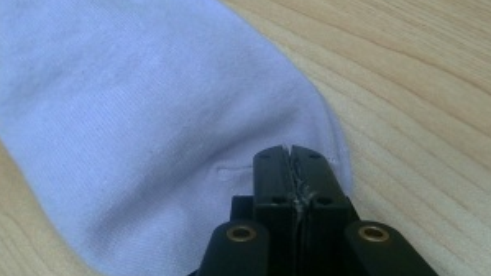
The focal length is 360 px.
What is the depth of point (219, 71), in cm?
11.3
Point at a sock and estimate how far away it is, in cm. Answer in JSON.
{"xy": [137, 92], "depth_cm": 10.8}
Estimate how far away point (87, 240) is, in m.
0.09
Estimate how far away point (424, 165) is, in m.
0.12
